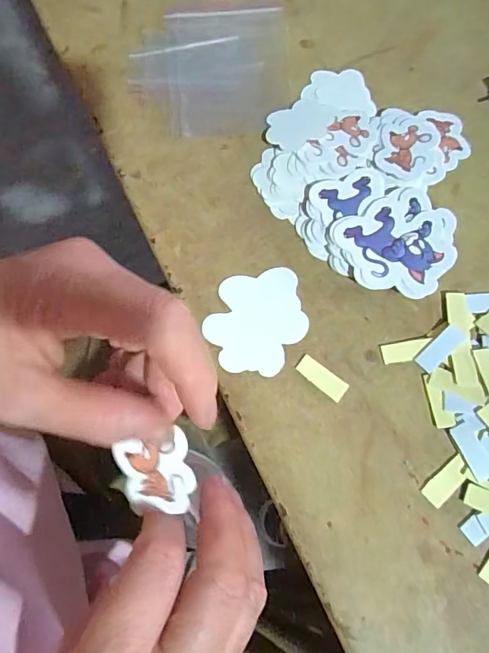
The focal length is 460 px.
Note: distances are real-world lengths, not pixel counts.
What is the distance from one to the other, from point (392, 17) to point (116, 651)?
384mm

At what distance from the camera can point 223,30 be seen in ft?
0.984

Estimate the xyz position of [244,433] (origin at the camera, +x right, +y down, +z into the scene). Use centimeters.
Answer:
(0.0, 5.6, 24.2)

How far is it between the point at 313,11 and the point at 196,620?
1.151 ft

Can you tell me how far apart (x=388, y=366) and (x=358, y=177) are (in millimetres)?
110

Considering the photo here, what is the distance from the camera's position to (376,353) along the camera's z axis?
25.1cm

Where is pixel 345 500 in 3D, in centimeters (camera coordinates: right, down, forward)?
(5.1, 8.7, 23.1)

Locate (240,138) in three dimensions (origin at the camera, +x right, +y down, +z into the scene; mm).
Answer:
(-2, -115, 283)

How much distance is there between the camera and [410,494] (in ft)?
0.759

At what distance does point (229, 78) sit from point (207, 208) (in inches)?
3.60

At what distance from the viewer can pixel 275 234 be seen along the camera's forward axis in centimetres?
27.0

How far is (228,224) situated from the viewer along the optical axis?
27.0 centimetres

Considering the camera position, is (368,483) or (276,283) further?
(276,283)

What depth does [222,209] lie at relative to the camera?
0.273 meters

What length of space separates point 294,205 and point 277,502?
0.536 ft

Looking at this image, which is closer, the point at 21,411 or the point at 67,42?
the point at 21,411

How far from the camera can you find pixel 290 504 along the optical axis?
230 mm

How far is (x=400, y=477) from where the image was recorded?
234 millimetres

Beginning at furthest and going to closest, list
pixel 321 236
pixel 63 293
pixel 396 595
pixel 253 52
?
pixel 253 52, pixel 321 236, pixel 396 595, pixel 63 293

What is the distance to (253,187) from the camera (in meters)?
0.275

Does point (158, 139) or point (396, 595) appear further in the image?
point (158, 139)

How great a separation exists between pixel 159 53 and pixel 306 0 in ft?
0.351

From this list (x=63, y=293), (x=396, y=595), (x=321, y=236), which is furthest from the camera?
(x=321, y=236)
